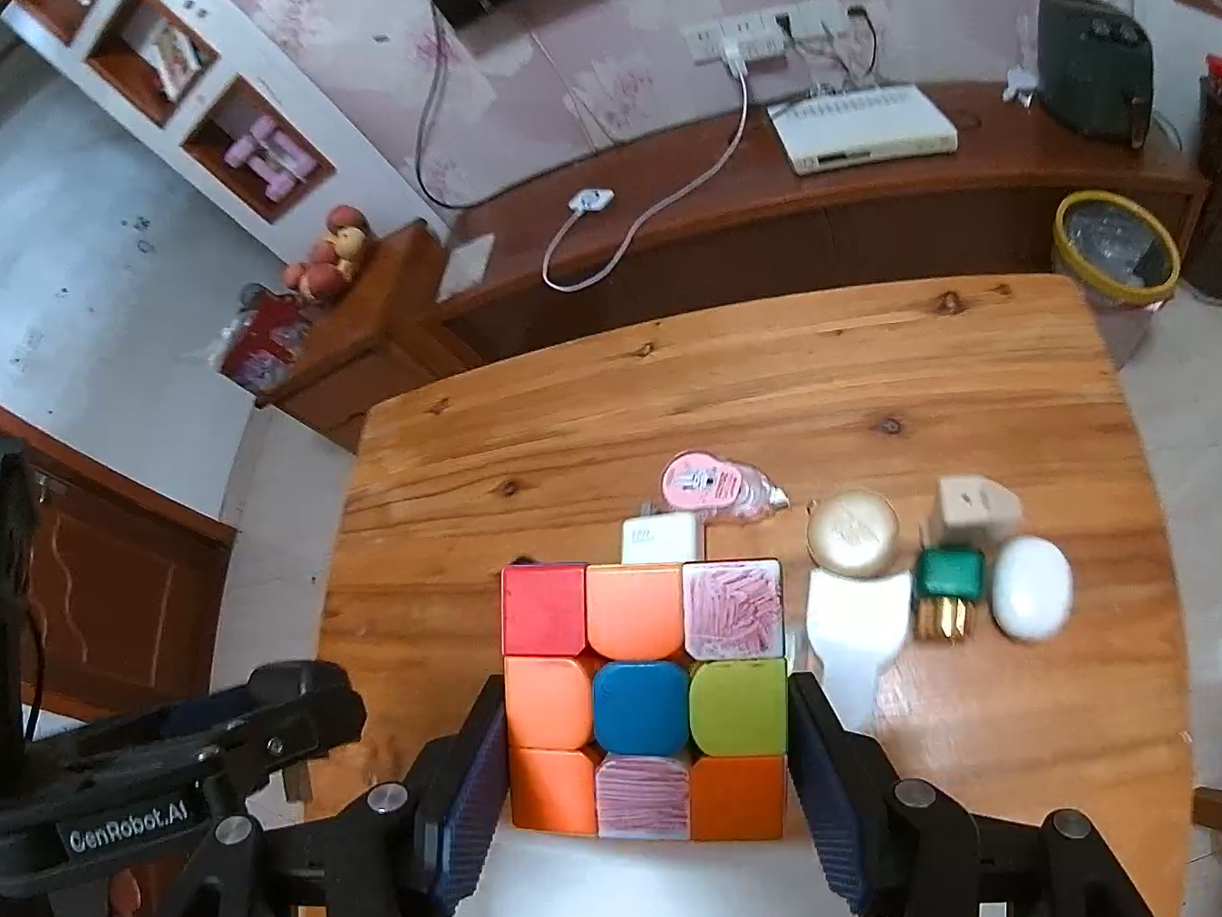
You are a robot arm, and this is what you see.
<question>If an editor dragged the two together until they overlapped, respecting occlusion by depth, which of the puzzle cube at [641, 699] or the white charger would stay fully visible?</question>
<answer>the puzzle cube</answer>
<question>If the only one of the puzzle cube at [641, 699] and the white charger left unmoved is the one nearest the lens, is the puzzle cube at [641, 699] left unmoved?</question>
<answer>yes</answer>
